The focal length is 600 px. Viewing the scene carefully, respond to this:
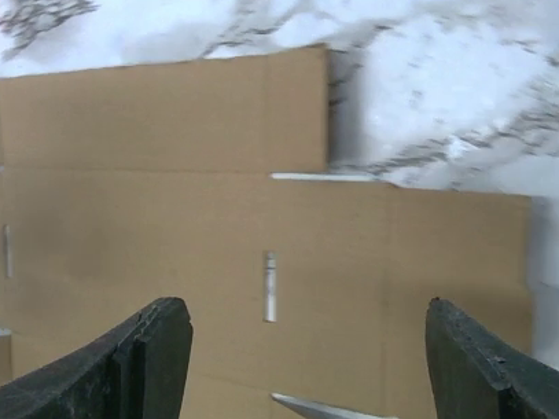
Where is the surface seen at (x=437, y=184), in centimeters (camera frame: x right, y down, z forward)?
(5.6, -0.9, 20.8)

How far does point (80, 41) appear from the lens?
300 mm

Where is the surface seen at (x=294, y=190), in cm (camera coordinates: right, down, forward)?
(0.7, -0.8, 23.9)

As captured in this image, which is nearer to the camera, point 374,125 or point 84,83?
point 374,125

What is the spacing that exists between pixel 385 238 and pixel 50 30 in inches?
8.07

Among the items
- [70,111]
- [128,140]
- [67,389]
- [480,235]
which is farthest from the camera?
[70,111]

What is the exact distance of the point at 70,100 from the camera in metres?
0.307

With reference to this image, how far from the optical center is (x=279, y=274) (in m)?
0.246

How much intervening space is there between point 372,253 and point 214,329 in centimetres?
8.5

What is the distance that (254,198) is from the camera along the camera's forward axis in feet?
0.820

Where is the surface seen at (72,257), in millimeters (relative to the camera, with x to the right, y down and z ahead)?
(-106, 25, 314)

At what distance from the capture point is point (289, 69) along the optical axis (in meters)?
0.237

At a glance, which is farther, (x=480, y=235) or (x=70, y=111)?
(x=70, y=111)

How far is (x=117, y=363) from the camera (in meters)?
0.101

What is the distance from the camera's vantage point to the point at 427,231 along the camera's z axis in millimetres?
210

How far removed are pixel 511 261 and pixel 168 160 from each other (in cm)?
15.6

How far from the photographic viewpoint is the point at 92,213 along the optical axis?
0.303 meters

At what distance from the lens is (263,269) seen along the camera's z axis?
250mm

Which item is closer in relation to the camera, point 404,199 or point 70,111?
point 404,199

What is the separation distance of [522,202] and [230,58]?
132mm

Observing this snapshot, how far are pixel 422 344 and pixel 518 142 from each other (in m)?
0.079

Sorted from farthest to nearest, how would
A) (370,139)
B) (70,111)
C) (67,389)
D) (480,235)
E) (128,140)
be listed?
(70,111) → (128,140) → (370,139) → (480,235) → (67,389)

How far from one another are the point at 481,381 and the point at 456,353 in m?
0.018
